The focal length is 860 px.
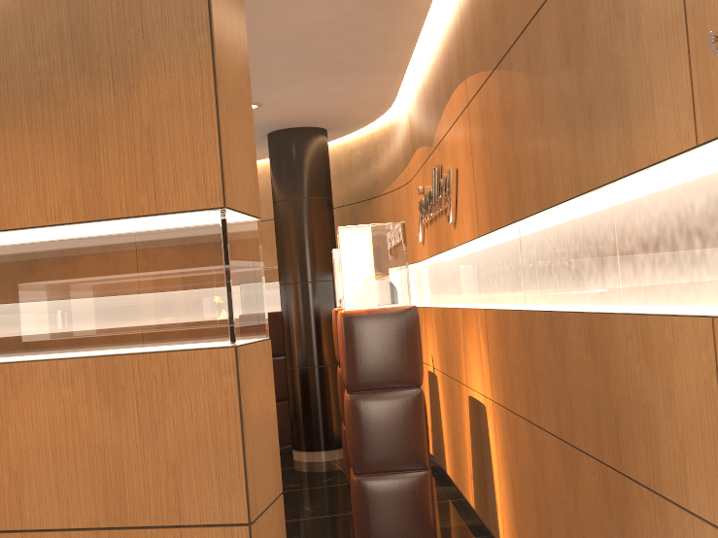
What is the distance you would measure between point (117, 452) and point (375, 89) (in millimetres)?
5289

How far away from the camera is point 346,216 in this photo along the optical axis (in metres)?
9.45

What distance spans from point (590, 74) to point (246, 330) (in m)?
1.36

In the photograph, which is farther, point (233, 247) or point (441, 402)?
point (441, 402)

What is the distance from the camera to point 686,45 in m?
2.11

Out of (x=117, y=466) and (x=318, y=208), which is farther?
(x=318, y=208)

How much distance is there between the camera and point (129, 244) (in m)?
2.53

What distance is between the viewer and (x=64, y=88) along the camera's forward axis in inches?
101

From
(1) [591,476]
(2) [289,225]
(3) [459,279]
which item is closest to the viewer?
(1) [591,476]

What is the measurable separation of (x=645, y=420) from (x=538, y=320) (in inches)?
45.9

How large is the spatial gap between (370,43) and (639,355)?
394 cm

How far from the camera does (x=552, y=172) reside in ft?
10.9

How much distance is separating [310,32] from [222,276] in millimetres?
3491

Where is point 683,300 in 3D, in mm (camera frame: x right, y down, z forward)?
(824, 81, 2243)

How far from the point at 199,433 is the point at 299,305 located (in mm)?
6011

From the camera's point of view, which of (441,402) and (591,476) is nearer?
(591,476)

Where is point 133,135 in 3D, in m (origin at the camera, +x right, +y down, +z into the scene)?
(-0.67, -0.40, 2.53)

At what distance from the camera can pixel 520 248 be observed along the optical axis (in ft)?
12.9

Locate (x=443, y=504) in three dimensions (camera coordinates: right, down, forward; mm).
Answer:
(622, 1741, 6374)

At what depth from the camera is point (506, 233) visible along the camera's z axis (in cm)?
420

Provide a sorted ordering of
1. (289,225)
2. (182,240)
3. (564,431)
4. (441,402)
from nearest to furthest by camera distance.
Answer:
(182,240)
(564,431)
(441,402)
(289,225)

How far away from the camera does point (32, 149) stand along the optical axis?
258 centimetres

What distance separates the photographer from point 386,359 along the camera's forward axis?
5.09 metres
